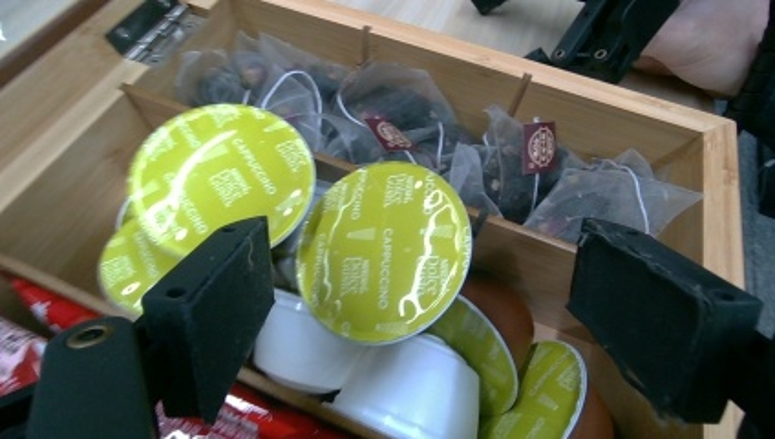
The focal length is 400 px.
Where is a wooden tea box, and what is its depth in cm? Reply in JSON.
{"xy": [90, 99], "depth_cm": 14.6}
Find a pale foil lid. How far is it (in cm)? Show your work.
Position in the image: (382, 256)
Edges: (318, 318), (450, 186)
Apparent span = √((450 - 318)² + (318 - 186)²) = 187 px
Actual span ≈ 5.3 cm
Depth = focal length × actual span / apparent span = 400 × 5.3 / 187 = 11.3 cm
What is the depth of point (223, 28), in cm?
18.2
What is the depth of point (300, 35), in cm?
18.3
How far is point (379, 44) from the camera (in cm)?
17.1
